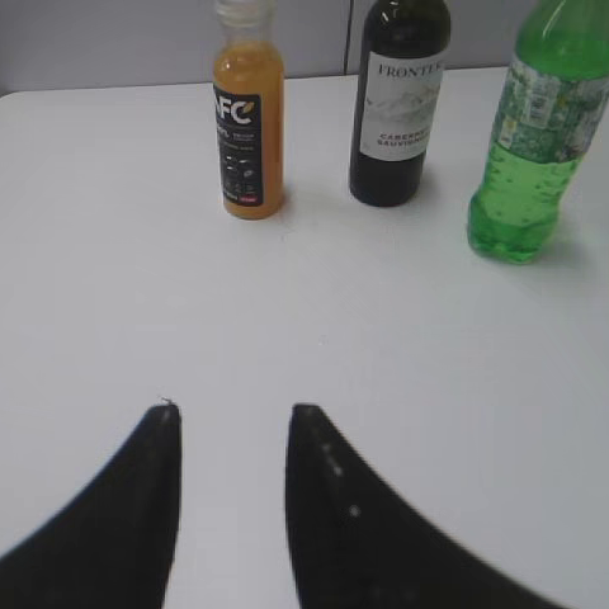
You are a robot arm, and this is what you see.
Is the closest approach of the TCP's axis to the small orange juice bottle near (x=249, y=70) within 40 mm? Nope
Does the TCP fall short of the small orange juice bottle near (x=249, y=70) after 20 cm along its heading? Yep
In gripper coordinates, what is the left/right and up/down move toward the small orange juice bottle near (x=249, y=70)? Right: 15 mm; up: 62 mm
